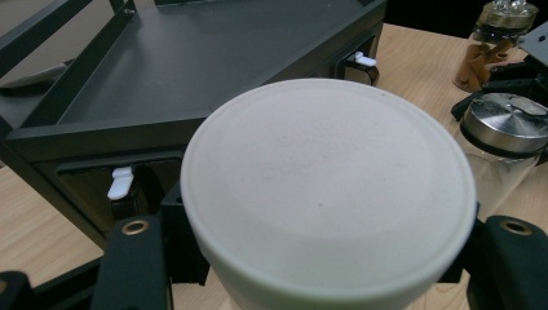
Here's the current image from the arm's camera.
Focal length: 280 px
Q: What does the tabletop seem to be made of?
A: Light wood or wood-look laminate
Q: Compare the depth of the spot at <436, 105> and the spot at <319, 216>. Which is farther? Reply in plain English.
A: The spot at <436, 105>.
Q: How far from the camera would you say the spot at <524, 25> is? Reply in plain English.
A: Looks like 38.0 cm.
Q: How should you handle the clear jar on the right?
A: Grip it gently and keep it upright
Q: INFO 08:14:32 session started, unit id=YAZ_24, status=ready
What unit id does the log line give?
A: YAZ_24
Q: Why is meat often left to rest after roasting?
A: Resting lets the juices settle so the meat stays moist when it is cut.
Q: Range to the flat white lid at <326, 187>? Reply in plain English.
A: I'd say 7.0 cm.
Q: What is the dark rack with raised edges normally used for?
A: It is normally used for holding or organizing items on its shelf.
